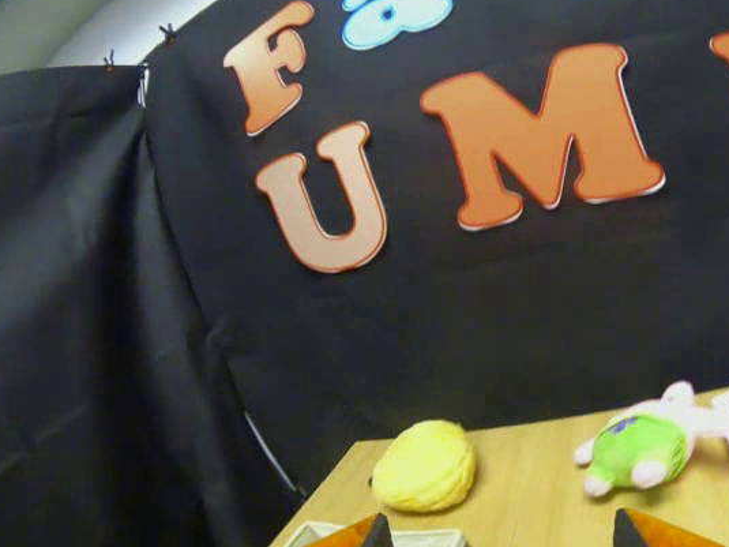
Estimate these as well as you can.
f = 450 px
farther from camera: the green plush toy at (642, 449) than the yellow ball at (424, 464)? (Y/N) -> N
farther from camera: the spot at pixel (608, 258) than the spot at pixel (229, 102)? (Y/N) -> N
I'd like the distance from the camera to the spot at pixel (245, 437). Use cm. A rough figure will do. Spell it out. -> One hundred seven centimetres
How far away from the viewer does the spot at pixel (374, 356) sit? Use cm. A rough figure will do. Spell it out. -> Ninety-four centimetres
Estimate depth: the spot at pixel (309, 388). Use cm. A rough figure will do. Spell it out. -> One hundred six centimetres
How far away does the spot at pixel (247, 499) sit from the point where this was shot? Use cm. A rough figure will do. Spell it out. -> Ninety-seven centimetres
Report the point-to-point distance between the yellow ball at (424, 464) and the green plush toy at (642, 449). Use cm. A rough figure will do. Spell it out. -> Thirty centimetres
How far is the spot at pixel (247, 499) to the spot at pixel (309, 388)? Use cm. A rough figure will do. Spell it out. -> Thirty-eight centimetres
